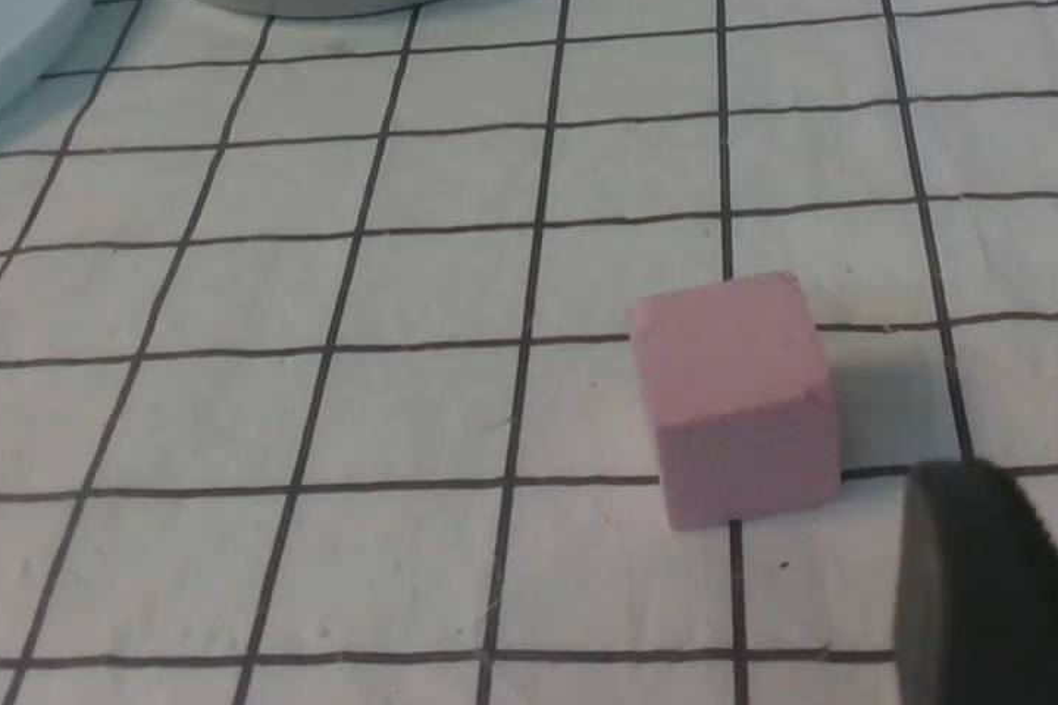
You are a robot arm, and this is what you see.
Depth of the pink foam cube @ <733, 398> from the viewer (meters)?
0.25

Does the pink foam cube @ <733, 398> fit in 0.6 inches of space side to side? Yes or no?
no

